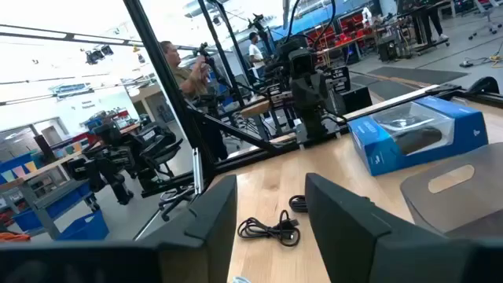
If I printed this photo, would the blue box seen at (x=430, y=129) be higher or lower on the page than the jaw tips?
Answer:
The blue box seen at (x=430, y=129) is higher in the photo.
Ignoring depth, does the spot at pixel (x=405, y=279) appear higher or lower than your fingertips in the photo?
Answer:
In the photo, the spot at pixel (x=405, y=279) appears lower than the fingertips.
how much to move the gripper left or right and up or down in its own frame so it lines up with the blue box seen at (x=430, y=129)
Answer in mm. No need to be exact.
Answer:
To center the blue box seen at (x=430, y=129) on the tool axis, the gripper moves 300 mm right and 77 mm down.
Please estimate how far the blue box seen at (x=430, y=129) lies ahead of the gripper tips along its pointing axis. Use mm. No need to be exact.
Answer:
In the pointing direction, the distance still to close between the jaws and the blue box seen at (x=430, y=129) is 323 mm.
